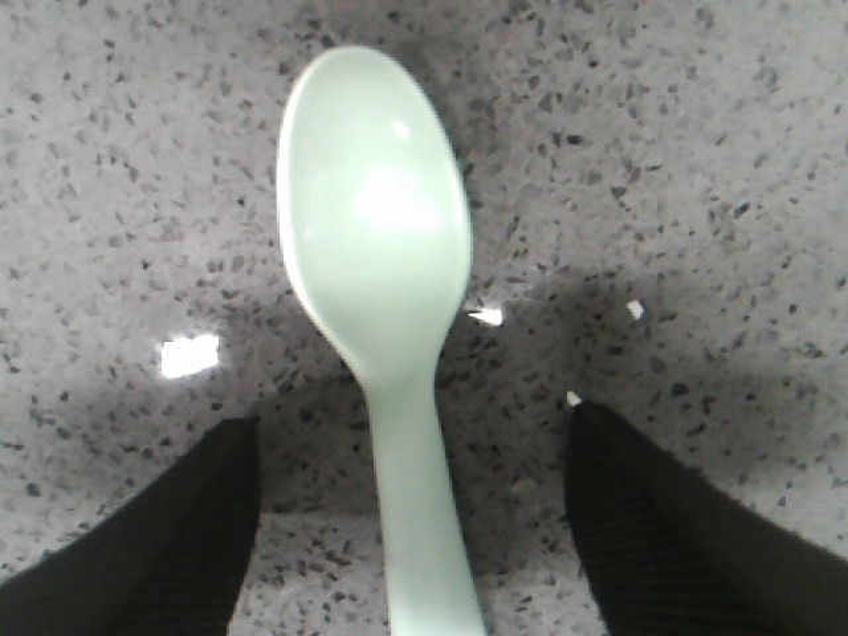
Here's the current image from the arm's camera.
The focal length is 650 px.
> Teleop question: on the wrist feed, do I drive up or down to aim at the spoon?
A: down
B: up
B
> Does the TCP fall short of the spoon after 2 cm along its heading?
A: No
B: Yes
A
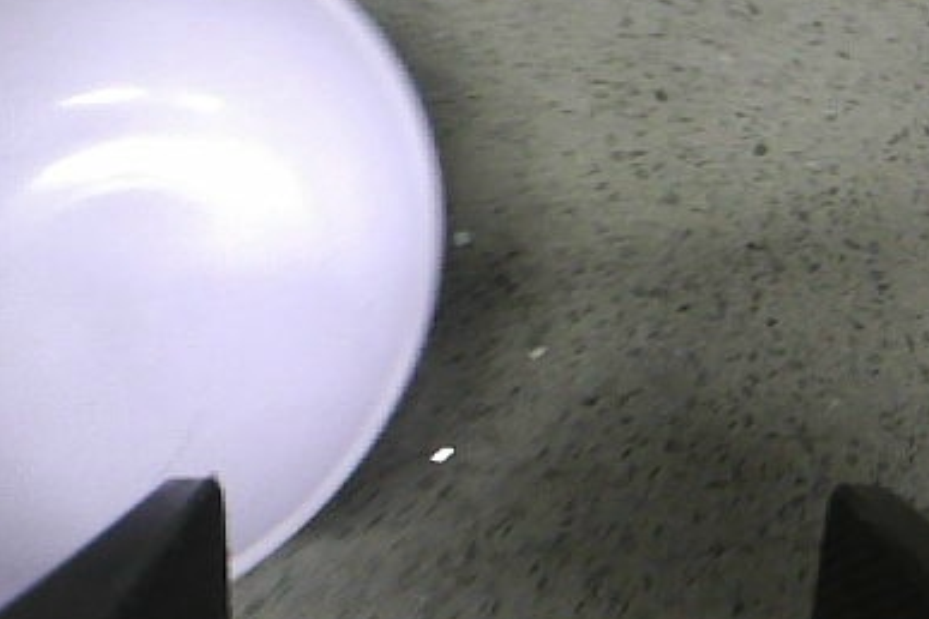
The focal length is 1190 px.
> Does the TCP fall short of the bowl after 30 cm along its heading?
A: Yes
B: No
B
